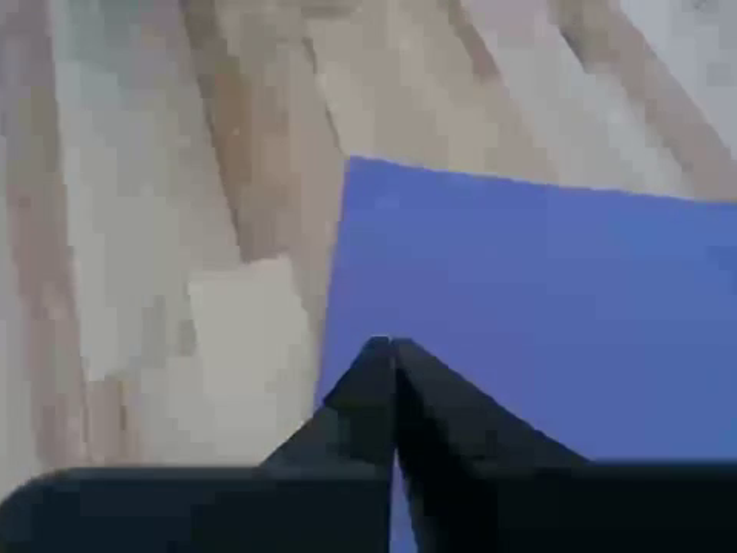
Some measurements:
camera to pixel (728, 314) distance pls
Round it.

~21 centimetres

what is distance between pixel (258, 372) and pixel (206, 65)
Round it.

~16 centimetres

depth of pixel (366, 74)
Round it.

~25 centimetres

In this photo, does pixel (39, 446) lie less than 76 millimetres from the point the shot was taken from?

nope

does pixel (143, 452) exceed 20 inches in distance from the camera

nope

